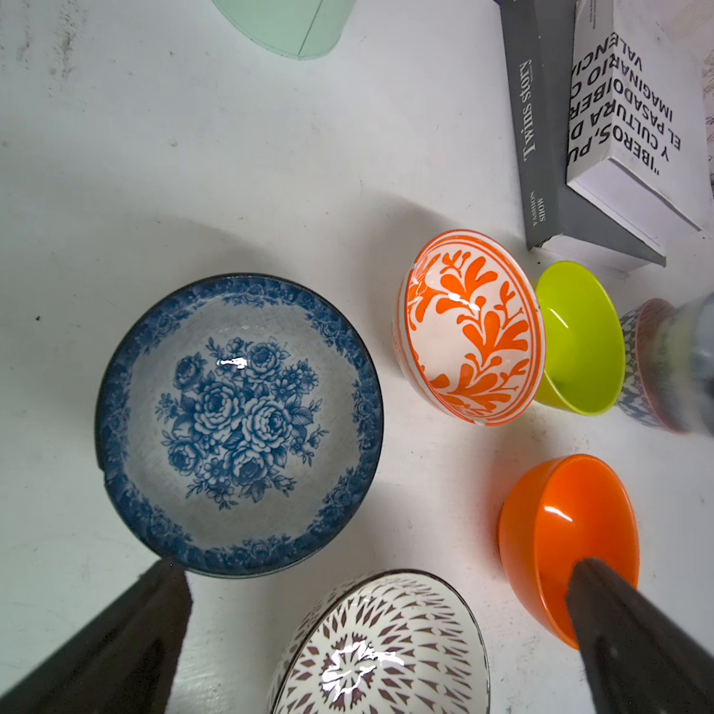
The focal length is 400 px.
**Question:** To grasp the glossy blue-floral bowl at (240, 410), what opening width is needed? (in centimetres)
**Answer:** I'd say 11.8 centimetres.

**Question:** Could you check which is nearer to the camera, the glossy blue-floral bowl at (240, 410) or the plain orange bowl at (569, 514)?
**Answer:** The glossy blue-floral bowl sits closer.

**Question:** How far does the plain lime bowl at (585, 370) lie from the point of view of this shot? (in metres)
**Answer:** Estimated at 0.342 metres.

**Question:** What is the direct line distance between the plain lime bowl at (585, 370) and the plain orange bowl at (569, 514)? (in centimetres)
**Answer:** I get 11.2 centimetres.

